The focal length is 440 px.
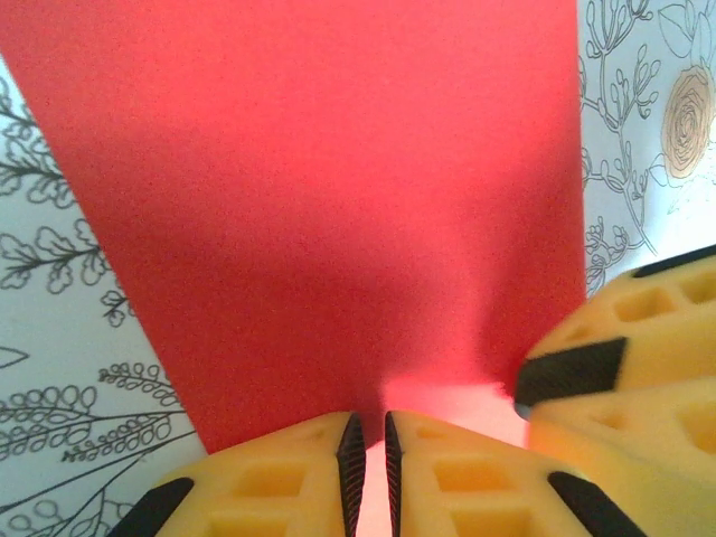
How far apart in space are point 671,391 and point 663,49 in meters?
0.12

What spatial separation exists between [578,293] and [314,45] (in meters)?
0.10

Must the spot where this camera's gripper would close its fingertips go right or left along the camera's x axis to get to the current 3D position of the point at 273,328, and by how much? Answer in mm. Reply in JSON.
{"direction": "left", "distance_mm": 17}

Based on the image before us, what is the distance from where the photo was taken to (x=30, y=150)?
0.179 ft

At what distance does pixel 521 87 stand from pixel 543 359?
61 millimetres

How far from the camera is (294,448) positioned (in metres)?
0.07

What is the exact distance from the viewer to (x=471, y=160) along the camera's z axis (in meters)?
0.10

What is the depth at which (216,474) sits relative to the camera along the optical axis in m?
0.06

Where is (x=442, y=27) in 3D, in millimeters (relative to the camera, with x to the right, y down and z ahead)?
(16, -47, 84)

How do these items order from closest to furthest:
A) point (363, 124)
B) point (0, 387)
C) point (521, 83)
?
point (0, 387), point (363, 124), point (521, 83)

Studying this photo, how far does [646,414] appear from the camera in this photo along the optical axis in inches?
2.64

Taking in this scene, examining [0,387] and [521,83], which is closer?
[0,387]

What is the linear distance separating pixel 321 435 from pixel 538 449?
0.131 feet

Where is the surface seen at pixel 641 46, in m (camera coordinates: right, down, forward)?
(0.082, -0.065, 0.127)

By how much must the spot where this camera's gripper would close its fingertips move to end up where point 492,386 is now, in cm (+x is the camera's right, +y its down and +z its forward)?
(3.2, -0.4, 1.9)

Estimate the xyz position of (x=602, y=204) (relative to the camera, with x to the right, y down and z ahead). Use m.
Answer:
(0.073, -0.020, 0.131)

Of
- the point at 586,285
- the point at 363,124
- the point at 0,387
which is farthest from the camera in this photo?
the point at 586,285

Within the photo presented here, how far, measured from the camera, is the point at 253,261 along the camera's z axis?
0.239 ft

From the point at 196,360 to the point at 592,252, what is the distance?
11.8 cm

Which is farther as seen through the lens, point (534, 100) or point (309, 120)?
point (534, 100)

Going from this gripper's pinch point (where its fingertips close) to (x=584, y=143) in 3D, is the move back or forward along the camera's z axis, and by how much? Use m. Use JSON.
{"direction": "forward", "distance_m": 0.026}

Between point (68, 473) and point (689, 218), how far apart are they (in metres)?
0.21

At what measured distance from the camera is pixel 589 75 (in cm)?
11.5

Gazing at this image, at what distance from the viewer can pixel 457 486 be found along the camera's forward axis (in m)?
0.07

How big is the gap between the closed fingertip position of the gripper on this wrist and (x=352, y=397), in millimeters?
9

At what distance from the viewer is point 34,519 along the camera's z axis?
0.06 meters

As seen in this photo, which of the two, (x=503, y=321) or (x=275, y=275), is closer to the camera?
(x=275, y=275)
